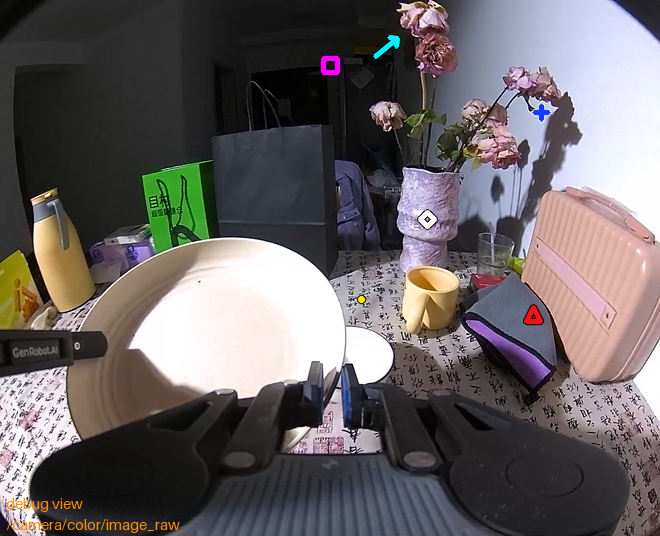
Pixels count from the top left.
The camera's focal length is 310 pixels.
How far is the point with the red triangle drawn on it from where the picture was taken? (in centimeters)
42.3

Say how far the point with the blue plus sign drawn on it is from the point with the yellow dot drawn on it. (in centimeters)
70.9

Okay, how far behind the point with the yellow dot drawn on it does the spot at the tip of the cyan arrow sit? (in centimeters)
141.0

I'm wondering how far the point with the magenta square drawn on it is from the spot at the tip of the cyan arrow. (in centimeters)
164.7

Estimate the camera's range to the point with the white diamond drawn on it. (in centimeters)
60.4

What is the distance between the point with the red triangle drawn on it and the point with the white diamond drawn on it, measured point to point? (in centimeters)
29.5

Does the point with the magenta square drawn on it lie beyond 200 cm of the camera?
Yep.

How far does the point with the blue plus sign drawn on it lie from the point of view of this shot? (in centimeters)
55.9

